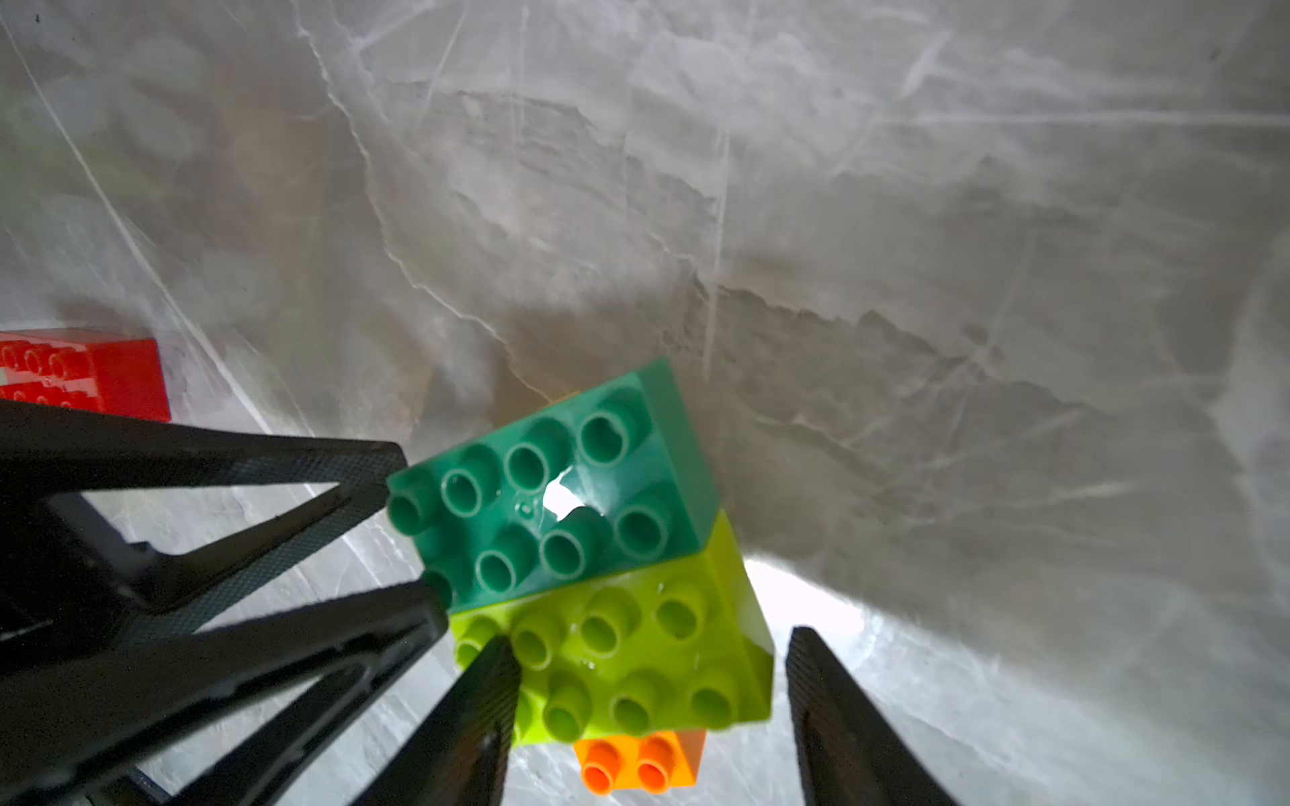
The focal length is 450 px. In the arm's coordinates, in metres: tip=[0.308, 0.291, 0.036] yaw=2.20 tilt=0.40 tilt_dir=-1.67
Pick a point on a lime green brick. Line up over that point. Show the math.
Lime green brick: at (629, 649)
Going straight down, the gripper lands at: (644, 659)
Error right in the image ≈ -0.001 m
Error up in the image ≈ 0.008 m
Image right, in the arm's axes = (cos(yaw), sin(yaw)) = (cos(2.20), sin(2.20)) = (-0.589, 0.808)
Image up, in the arm's axes = (-sin(yaw), cos(yaw)) = (-0.808, -0.589)
Move = error right * image right + error up * image up = -0.001 * (-0.589, 0.808) + 0.008 * (-0.808, -0.589) = (-0.006, -0.006) m
Target = tip + move = (0.308, 0.291) + (-0.006, -0.006) = (0.302, 0.285) m
Length of the move = sqrt((-0.006)^2 + (-0.006)^2) = 0.008 m
Lined up before the move (within 0.02 m)? 0.008 < 0.02, so yes
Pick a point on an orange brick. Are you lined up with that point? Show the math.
Orange brick: at (643, 760)
Going straight down, the gripper lands at: (644, 659)
Error right in the image ≈ 0.000 m
Error up in the image ≈ -0.024 m
Image right, in the arm's axes = (cos(yaw), sin(yaw)) = (cos(2.20), sin(2.20)) = (-0.589, 0.808)
Image up, in the arm's axes = (-sin(yaw), cos(yaw)) = (-0.808, -0.589)
Move = error right * image right + error up * image up = 0.000 * (-0.589, 0.808) + (-0.024) * (-0.808, -0.589) = (0.019, 0.014) m
Target = tip + move = (0.308, 0.291) + (0.019, 0.014) = (0.327, 0.305) m
Length of the move = sqrt(0.019^2 + 0.014^2) = 0.024 m
Lined up (within 0.02 m)? 0.024 >= 0.02, so no
